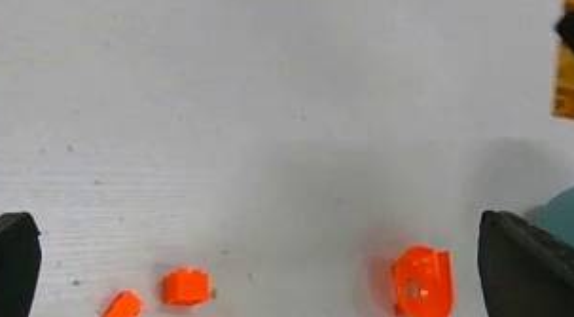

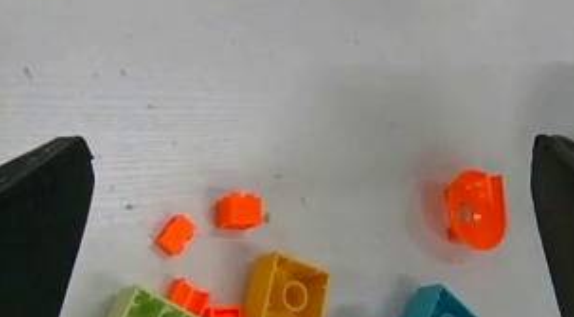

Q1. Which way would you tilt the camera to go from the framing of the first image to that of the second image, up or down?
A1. Down.

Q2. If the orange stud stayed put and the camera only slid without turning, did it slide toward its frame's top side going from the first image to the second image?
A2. No.

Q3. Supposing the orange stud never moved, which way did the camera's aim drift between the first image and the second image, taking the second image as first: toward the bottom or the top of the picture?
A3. The top.

